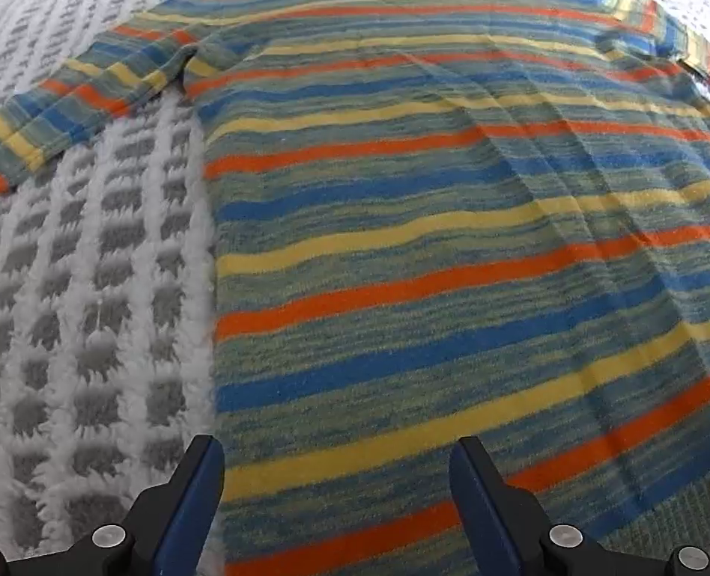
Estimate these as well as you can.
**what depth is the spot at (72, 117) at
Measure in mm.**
Roughly 238mm.

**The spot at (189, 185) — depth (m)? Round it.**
Roughly 0.20m.

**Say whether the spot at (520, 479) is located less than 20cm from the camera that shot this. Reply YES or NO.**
YES.

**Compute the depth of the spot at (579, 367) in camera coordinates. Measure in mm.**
Roughly 152mm.

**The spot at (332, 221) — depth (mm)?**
Roughly 185mm.

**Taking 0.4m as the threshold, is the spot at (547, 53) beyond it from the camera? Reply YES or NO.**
NO.

